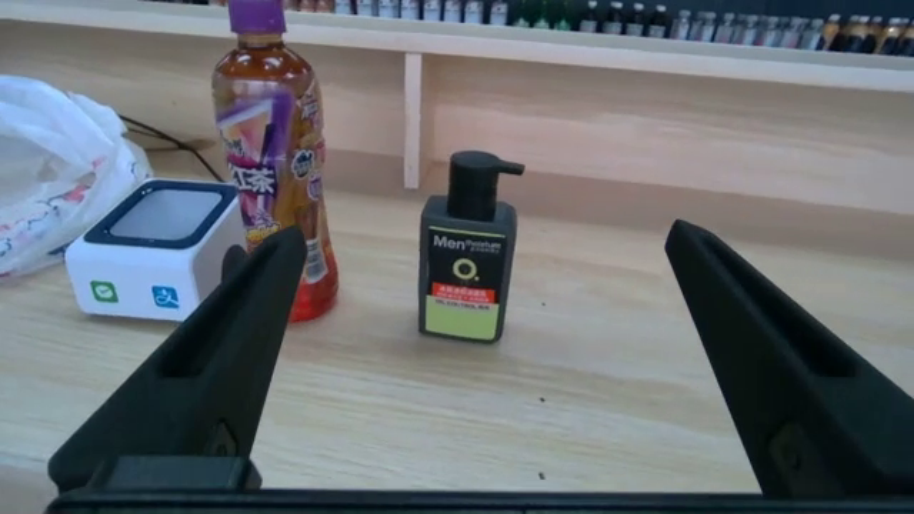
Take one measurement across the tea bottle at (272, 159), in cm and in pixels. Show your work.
Physical size ≈ 5.9 cm
Endpoints: (229, 165), (324, 154)
Size in the image = √((324 - 229)² + (165 - 154)²) = 96 px
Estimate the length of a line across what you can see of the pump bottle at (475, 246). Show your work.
Physical size ≈ 6.2 cm
Endpoints: (420, 240), (514, 251)
Size in the image = √((514 - 420)² + (251 - 240)²) = 95 px
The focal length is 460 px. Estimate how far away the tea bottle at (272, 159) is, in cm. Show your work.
Distance from the camera = focal length · physical size / size in the image = 460 · 5.9 / 96 = 28.3 cm
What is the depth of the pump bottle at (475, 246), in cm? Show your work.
Distance from the camera = focal length · physical size / size in the image = 460 · 6.2 / 95 = 30.0 cm
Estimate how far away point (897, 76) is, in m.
0.419
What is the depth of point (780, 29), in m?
1.639
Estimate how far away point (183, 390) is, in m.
0.073
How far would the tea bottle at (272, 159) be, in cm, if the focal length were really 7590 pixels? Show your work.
Distance from the camera = focal length · physical size / size in the image = 7590 · 5.9 / 96 = 466.5 cm
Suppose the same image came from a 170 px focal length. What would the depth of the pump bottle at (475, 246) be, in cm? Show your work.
Distance from the camera = focal length · physical size / size in the image = 170 · 6.2 / 95 = 11.1 cm
